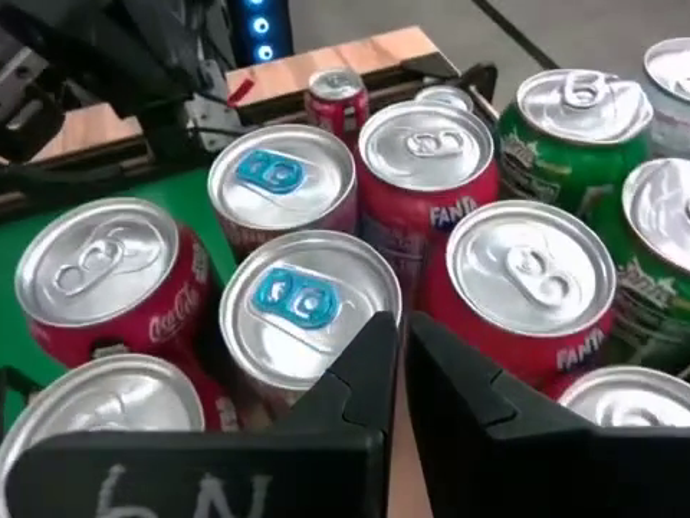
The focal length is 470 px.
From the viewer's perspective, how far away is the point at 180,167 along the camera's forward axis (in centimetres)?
57.1

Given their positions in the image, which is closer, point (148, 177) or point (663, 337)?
point (663, 337)

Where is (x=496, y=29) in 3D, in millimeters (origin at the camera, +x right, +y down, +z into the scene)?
(733, -1107, 2201)

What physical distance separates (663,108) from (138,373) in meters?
0.229

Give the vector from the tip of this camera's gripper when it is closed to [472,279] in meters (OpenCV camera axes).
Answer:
(0.026, -0.011, 0.040)

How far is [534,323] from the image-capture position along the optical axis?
0.138 metres

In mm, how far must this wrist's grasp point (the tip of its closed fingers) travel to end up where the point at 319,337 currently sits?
30

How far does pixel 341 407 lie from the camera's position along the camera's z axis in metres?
0.063

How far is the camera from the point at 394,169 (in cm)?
17.9

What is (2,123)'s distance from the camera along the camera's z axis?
217 mm

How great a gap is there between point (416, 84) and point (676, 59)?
44.2 centimetres

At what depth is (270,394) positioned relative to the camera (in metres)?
0.128

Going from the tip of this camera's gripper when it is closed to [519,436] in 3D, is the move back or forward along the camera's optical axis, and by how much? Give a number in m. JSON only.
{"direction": "back", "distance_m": 0.061}

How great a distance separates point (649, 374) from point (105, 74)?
0.227 meters

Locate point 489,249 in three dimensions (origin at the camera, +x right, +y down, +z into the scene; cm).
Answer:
(4.9, -0.3, 15.5)

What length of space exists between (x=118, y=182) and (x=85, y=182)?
34mm

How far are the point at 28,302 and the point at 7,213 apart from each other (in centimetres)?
47.2

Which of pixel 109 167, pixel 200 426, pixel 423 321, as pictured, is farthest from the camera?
pixel 109 167

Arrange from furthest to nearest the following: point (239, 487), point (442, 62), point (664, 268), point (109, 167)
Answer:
1. point (442, 62)
2. point (109, 167)
3. point (664, 268)
4. point (239, 487)

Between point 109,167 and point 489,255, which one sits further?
point 109,167

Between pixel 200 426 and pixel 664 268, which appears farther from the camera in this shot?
pixel 664 268

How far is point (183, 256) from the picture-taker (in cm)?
16.6

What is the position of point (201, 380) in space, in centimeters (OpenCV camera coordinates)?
(-4.4, 3.7, 14.5)

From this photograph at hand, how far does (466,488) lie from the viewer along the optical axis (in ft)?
0.207

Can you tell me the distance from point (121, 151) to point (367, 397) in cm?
59.9

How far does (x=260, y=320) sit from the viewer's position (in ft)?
0.439

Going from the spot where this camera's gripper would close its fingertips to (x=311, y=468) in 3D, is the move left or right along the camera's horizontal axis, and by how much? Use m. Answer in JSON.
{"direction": "left", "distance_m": 0.017}
